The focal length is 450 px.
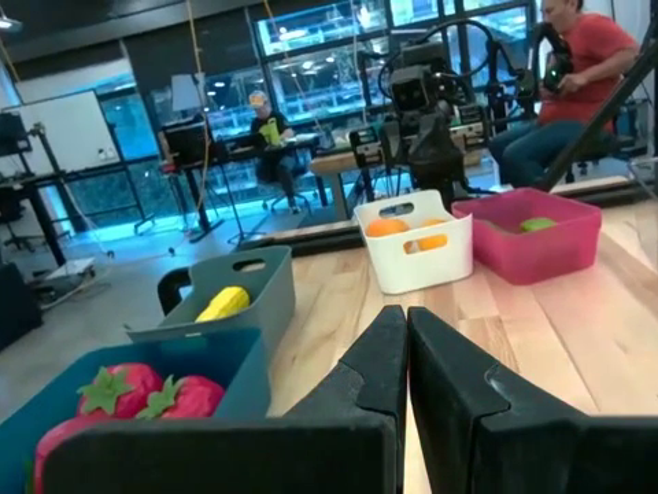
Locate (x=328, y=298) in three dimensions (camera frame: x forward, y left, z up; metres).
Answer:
(0.601, 0.000, -0.069)

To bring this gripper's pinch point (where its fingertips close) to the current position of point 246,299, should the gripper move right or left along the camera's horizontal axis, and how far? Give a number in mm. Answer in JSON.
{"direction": "left", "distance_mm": 128}

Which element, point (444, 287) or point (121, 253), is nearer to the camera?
point (444, 287)

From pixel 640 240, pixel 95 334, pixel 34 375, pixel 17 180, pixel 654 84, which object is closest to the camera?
pixel 640 240

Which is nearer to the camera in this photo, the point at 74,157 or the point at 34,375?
the point at 34,375

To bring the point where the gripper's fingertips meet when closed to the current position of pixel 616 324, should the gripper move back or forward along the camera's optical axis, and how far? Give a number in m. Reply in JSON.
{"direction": "forward", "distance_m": 0.285}

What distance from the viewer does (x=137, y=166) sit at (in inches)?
182.89

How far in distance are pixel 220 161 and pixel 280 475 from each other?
4.296 meters

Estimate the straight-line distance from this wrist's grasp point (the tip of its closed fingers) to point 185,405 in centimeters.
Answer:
26.7

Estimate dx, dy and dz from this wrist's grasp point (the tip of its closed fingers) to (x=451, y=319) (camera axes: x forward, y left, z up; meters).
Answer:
(0.367, -0.116, -0.058)

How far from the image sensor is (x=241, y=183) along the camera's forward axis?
4461 millimetres

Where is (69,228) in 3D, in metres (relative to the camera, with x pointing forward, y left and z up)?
(4.856, 2.713, 0.193)

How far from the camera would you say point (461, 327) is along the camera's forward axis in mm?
453

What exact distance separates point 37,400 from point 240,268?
285mm

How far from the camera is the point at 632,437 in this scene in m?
0.033

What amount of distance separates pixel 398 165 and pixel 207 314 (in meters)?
0.293

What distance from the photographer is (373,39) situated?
4037 millimetres

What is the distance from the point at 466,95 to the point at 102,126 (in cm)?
458.1

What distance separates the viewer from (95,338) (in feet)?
9.816

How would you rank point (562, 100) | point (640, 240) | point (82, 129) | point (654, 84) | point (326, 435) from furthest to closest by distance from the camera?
point (82, 129), point (562, 100), point (654, 84), point (640, 240), point (326, 435)

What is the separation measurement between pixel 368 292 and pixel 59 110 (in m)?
4.789

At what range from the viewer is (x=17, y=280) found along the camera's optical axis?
3.381 meters

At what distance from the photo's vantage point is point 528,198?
2.090 feet

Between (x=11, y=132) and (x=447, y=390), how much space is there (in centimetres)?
456.0

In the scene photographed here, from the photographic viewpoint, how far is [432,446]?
0.079 metres

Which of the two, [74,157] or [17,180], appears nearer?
[17,180]

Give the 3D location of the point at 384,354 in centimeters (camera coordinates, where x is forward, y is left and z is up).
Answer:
(7.7, -1.0, -1.9)
